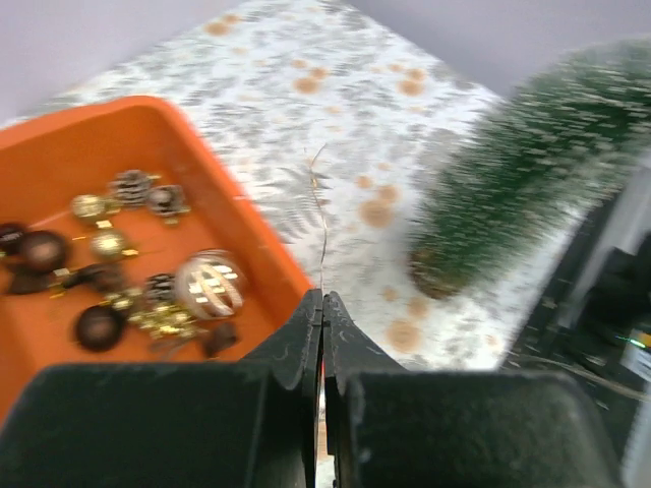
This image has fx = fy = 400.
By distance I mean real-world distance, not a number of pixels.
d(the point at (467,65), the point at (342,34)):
24cm
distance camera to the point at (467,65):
75cm
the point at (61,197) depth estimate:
47cm
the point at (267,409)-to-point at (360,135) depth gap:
58cm
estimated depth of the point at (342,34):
74cm
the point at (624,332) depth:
49cm
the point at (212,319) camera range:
41cm
